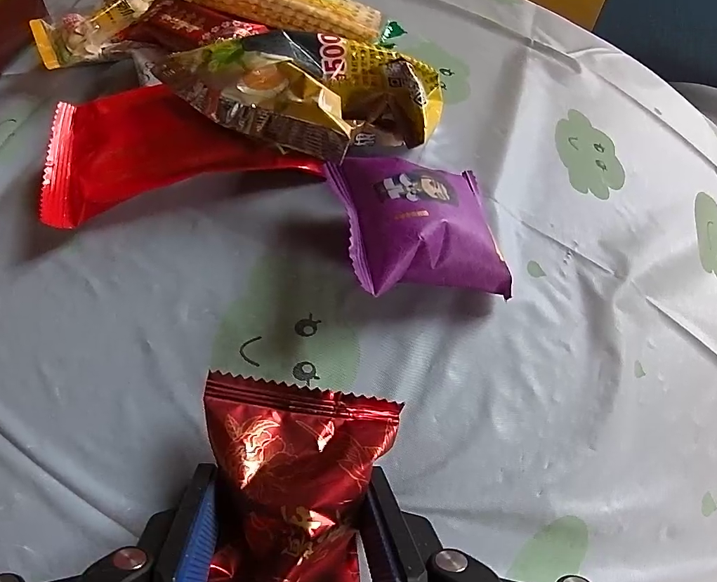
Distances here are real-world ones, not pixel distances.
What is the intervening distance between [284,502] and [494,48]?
0.878 feet

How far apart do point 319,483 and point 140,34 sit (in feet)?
0.699

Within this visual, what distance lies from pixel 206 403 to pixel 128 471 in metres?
0.039

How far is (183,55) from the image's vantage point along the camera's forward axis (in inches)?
5.19

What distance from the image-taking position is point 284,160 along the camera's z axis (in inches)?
6.00

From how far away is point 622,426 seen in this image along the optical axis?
136mm

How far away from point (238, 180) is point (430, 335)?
0.301 feet

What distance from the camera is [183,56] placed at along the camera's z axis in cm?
13.2

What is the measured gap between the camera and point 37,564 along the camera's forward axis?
87 mm

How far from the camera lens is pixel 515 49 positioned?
0.235 meters

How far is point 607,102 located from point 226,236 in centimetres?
24.9

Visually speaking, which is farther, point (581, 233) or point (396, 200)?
point (581, 233)

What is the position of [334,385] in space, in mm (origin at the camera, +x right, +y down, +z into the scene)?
(-7, 28, 128)

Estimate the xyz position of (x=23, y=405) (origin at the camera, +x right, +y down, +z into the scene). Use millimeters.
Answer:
(-112, 35, 109)

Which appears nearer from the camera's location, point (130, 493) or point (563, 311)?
point (130, 493)

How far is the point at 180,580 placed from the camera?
6.1 centimetres

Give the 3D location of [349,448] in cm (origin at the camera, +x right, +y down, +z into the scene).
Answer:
(-0.2, 3.7, 9.7)

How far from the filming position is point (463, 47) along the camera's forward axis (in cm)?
22.6

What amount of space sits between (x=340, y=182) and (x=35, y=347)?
11.9cm

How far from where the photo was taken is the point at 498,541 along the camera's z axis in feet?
0.370

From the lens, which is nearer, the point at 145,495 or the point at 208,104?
the point at 145,495

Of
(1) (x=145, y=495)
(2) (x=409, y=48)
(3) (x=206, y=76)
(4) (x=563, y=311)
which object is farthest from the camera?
(2) (x=409, y=48)

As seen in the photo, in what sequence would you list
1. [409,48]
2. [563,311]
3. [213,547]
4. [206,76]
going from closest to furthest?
[213,547] → [206,76] → [563,311] → [409,48]
